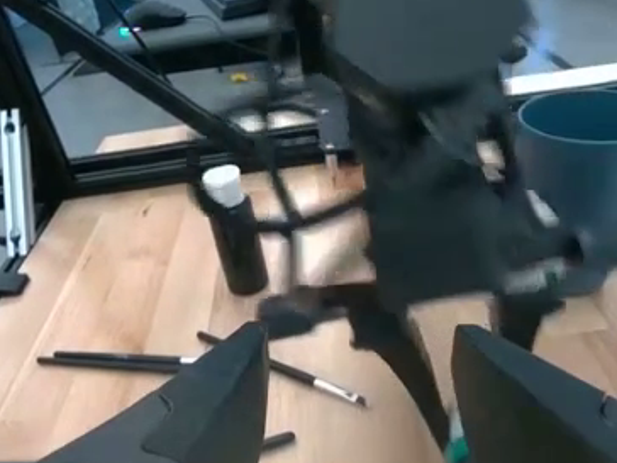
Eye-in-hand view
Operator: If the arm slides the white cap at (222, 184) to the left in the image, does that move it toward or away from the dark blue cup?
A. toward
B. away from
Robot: B. away from
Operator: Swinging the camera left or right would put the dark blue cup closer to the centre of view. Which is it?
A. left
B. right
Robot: B. right
